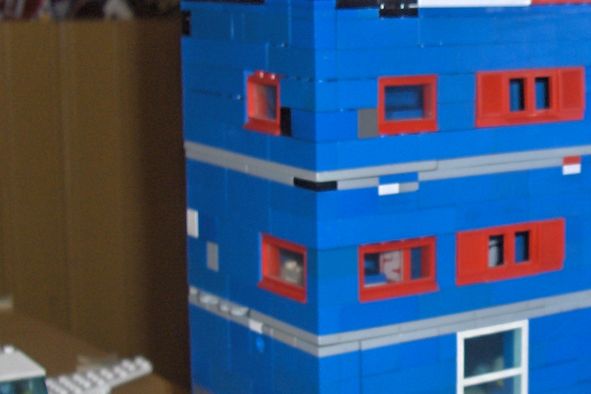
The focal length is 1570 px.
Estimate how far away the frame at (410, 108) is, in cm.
53.1
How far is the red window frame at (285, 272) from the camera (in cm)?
53.9
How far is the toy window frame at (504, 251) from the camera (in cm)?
56.9
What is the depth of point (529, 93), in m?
0.56
